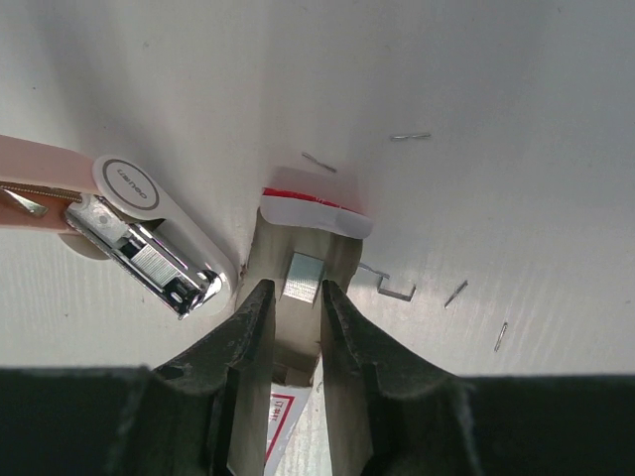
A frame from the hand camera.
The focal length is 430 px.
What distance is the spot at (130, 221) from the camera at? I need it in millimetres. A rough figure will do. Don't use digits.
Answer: one hundred thirty-four millimetres
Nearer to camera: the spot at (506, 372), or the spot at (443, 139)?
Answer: the spot at (443, 139)
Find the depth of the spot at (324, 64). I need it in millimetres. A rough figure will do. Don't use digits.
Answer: one hundred thirty millimetres
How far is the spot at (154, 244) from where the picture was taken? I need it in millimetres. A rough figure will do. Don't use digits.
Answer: one hundred forty millimetres
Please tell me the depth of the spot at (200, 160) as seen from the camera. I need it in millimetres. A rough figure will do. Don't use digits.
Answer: one hundred forty-five millimetres
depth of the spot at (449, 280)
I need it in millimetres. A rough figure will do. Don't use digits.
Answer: one hundred fifty-two millimetres
